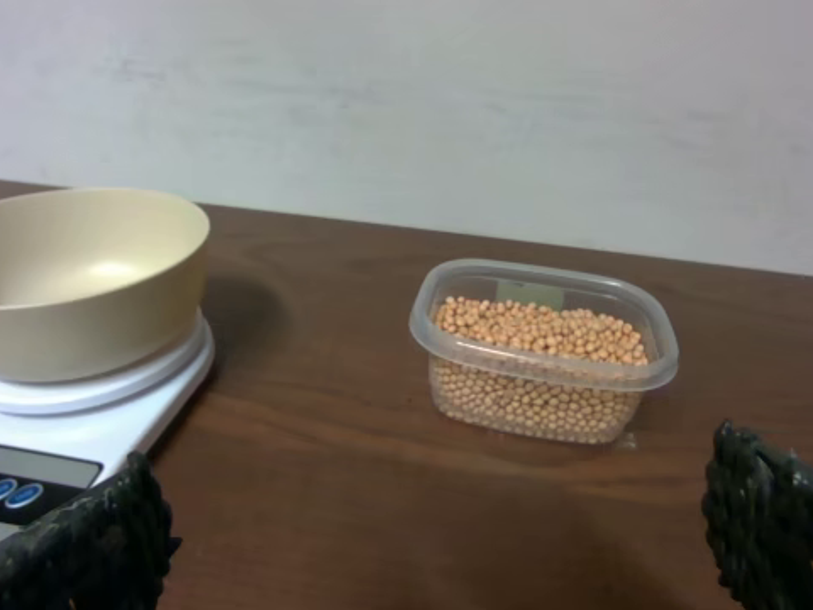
**Would the bowl at (46, 282) need to be nudged right or left to be horizontally centred in the image?**
Right

**Assess: does a 6in forward motion of the gripper take the fingertips past the bowl at (46, 282)? Return a boolean.**
False

